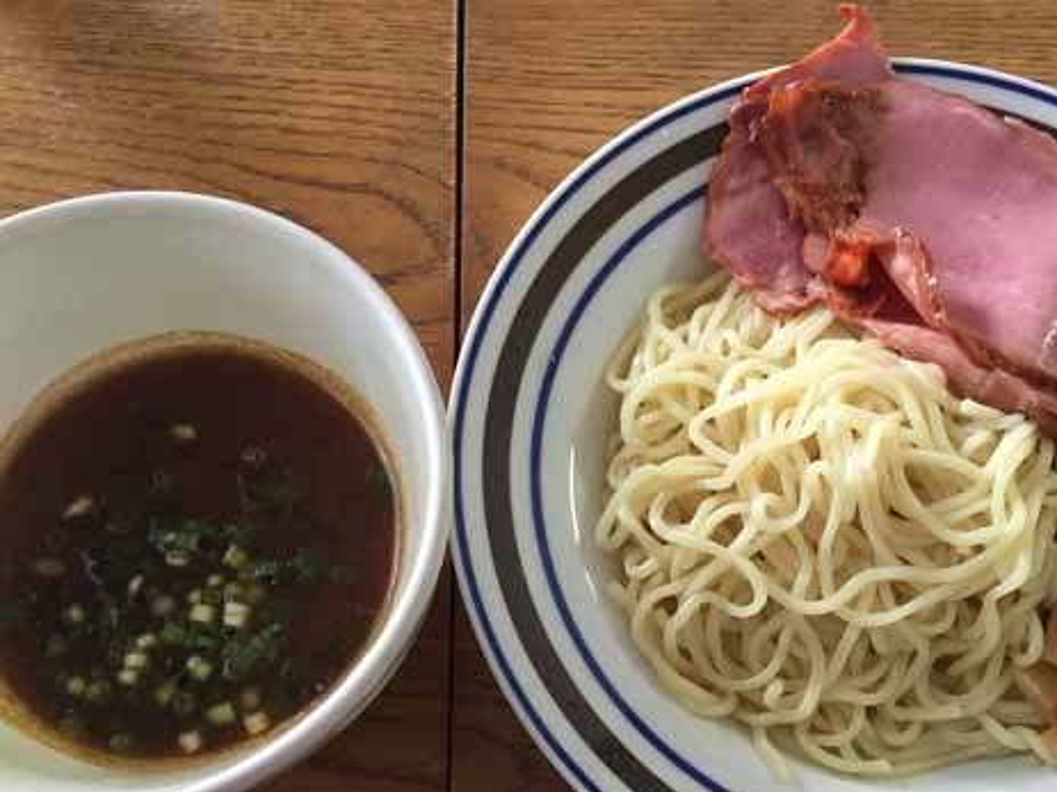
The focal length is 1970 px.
The real-world length of the cooked ramen noodle located at (829,537) comes to approximately 16 cm.
The camera's distance to the cooked ramen noodle located at (829,537) comes out to 52 cm.
